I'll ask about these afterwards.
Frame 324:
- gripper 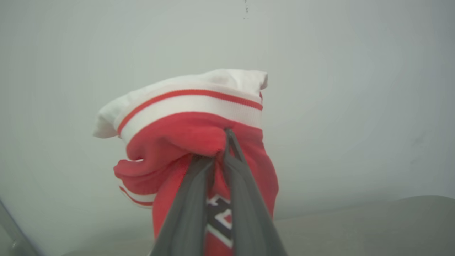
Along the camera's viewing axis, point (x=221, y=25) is 40.6 cm out.
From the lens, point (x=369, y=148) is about 54.1 cm away.
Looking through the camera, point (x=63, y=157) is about 47.4 cm away.
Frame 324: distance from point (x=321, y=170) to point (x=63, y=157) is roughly 77.2 cm
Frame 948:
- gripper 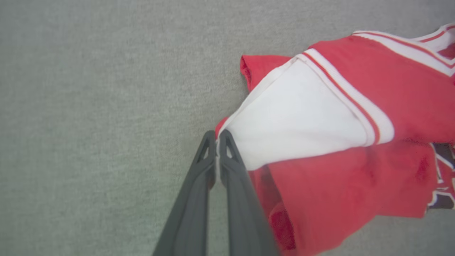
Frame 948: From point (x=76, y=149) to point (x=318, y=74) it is 19.8 cm.
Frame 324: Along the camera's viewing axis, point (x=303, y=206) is 58.9 cm out.
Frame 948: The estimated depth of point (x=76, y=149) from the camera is 13.4 cm.
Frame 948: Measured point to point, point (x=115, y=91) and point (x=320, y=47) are 17.8 cm apart.
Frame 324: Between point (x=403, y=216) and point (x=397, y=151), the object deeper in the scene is point (x=397, y=151).
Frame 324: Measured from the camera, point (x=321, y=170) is 55.0 cm away.
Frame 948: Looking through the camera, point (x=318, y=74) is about 13.3 cm away.
